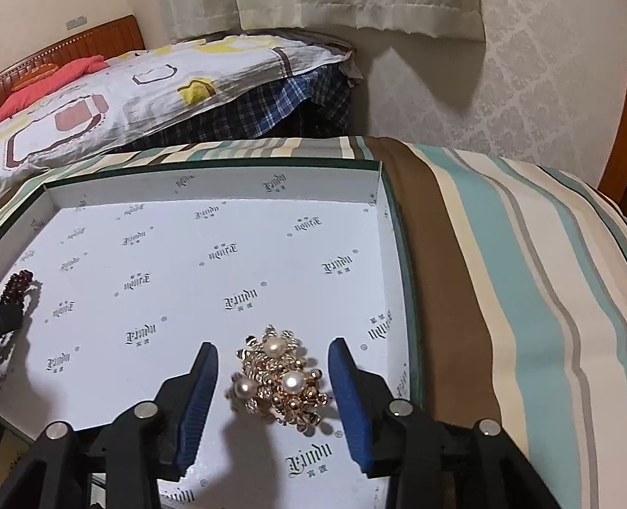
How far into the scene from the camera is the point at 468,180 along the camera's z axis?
0.801 ft

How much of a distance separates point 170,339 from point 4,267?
21.3cm

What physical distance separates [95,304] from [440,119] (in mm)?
802

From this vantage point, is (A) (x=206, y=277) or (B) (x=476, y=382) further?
(A) (x=206, y=277)

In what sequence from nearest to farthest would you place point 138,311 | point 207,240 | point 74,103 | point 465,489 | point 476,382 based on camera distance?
point 465,489
point 476,382
point 138,311
point 207,240
point 74,103

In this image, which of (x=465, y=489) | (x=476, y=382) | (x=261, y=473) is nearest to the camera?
(x=465, y=489)

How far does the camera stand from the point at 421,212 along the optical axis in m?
0.213

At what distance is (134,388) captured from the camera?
0.400 ft

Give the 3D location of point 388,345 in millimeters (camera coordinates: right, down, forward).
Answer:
(37, 43, 141)

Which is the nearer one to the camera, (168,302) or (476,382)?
(476,382)

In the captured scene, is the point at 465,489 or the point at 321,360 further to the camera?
the point at 321,360

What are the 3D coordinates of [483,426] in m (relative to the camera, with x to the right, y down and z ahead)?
(0.047, 0.044, 0.064)

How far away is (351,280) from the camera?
17.3cm

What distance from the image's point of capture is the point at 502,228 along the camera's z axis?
0.668 ft

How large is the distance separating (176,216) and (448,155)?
11.80 inches

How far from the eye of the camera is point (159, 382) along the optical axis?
12.6cm

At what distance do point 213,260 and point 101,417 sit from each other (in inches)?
4.47

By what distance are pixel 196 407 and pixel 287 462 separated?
0.056 metres

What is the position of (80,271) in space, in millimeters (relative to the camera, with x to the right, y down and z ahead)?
(-167, 10, 179)

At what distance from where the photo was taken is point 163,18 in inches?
45.90

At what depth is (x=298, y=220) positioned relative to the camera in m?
0.211

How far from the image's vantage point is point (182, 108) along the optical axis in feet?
1.835

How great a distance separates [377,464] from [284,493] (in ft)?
0.194
